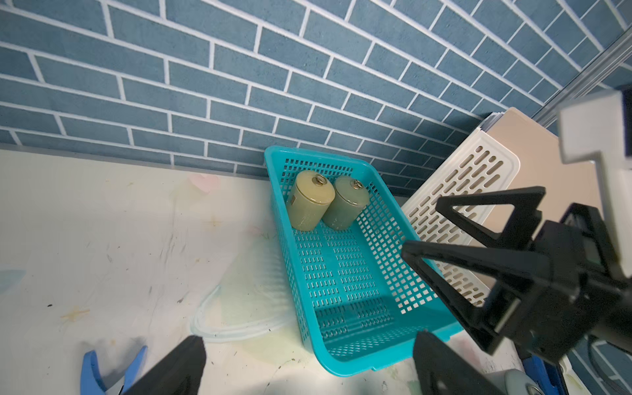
Q: please estimate depth for the surface at [339, 88]
In cm, please.
A: roughly 42.5 cm
Q: please estimate depth for the surface at [230, 311]
In cm, please.
A: roughly 31.7 cm
Q: please estimate depth for the surface at [449, 181]
In cm, please.
A: roughly 40.1 cm
Q: please estimate depth for the surface at [347, 328]
In cm, please.
A: roughly 36.3 cm
Q: please estimate depth for the surface at [506, 160]
In cm, please.
A: roughly 34.3 cm
